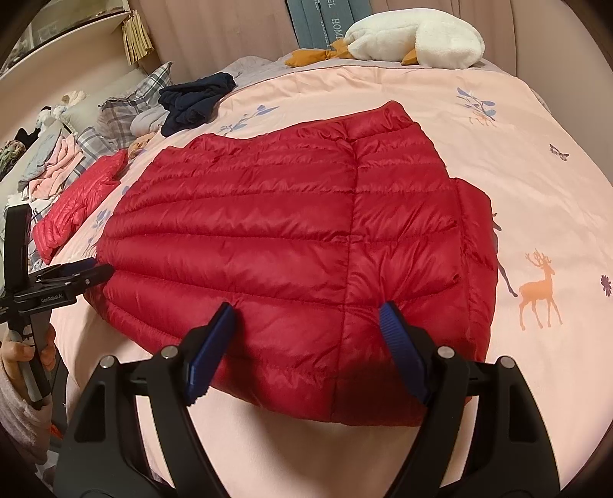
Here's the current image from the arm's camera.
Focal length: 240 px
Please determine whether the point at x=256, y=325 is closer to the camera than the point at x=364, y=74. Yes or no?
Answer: Yes.
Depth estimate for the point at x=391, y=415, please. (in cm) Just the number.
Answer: 8.0
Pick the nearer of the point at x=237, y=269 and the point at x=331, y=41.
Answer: point at x=237, y=269
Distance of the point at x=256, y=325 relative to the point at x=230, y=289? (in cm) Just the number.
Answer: 2.7
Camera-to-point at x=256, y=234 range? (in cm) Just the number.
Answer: 13.6
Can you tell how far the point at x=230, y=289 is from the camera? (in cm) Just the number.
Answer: 12.3
